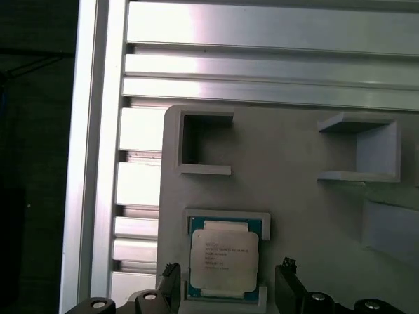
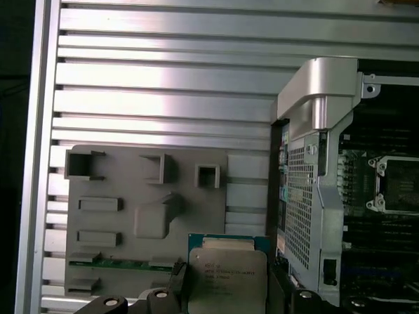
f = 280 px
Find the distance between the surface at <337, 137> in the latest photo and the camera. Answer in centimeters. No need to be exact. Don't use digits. twenty-three centimetres
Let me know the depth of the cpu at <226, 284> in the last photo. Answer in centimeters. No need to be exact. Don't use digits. fifteen centimetres
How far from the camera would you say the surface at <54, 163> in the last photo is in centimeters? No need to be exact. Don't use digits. forty centimetres
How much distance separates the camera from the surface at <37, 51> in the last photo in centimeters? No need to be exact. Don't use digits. forty centimetres
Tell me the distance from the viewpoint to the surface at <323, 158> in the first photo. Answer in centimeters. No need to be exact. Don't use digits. nineteen centimetres
